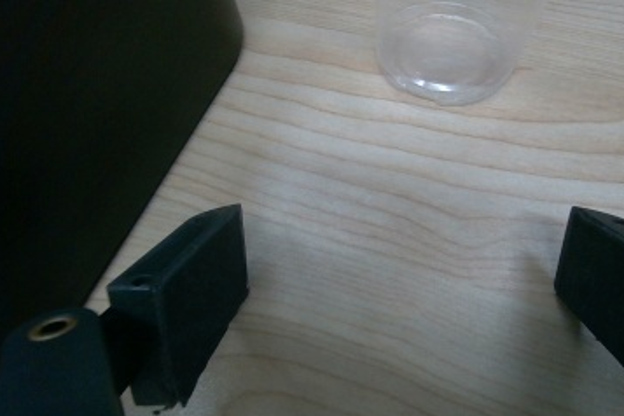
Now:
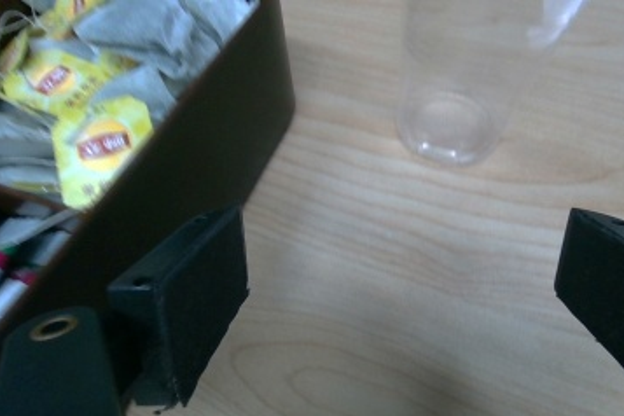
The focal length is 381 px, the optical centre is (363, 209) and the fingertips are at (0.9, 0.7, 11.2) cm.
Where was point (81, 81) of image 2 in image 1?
out of view
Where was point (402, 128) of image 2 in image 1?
[385, 61]
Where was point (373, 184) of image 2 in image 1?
[346, 133]
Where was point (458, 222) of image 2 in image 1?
[463, 178]
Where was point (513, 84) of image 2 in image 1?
out of view
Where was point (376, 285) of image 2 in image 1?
[351, 269]
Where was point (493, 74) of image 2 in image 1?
out of view
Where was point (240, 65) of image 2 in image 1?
out of view
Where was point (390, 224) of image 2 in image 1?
[370, 184]
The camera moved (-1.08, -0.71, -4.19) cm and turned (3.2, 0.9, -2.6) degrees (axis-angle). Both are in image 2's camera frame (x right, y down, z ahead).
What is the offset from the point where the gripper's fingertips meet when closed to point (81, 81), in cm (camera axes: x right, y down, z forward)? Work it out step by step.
In image 1: out of view, so can't triangulate
Depth by eye ~ 15.0 cm
Right of the camera = (x - centre x) * depth / focal length = (81 - 363) * 15.0 / 381 = -11.1 cm
Down from the camera = (y - centre y) * depth / focal length = (81 - 209) * 15.0 / 381 = -5.0 cm
From the fingertips = (right, down, depth) - fingertips = (-11.1, -5.0, 15.0) - (0.9, 0.7, 11.2) = (-12.0, -5.7, 3.8) cm
Would closing now pinch that exact spot? no
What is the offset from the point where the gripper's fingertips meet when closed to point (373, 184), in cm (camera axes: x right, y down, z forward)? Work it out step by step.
In image 1: (346, 133)
Lens distortion: small
Corrected for the turn = (346, 133) rotated by (-3.2, -0.9, 2.6) degrees = (343, 154)
Disparity in x = 343 - 373 = -30 px
Pixels from centre = 343 - 363 = -20 px
Depth = (focal length * move right - pixels from centre * move ahead) / disparity = (381 * (-1.08) - (-20) * (-4.19)) / (-30) = (-411.48 - 83.8) / (-30) = -495.28 / (-30) = 16.5 cm
Right of the camera = (x - centre x) * depth / focal length = (373 - 363) * 16.5 / 381 = 0.4 cm
Down from the camera = (y - centre y) * depth / focal length = (184 - 209) * 16.5 / 381 = -1.1 cm
From the fingertips = (right, down, depth) - fingertips = (0.4, -1.1, 16.5) - (0.9, 0.7, 11.2) = (-0.5, -1.8, 5.3) cm
Would closing now pinch that exact spot? no
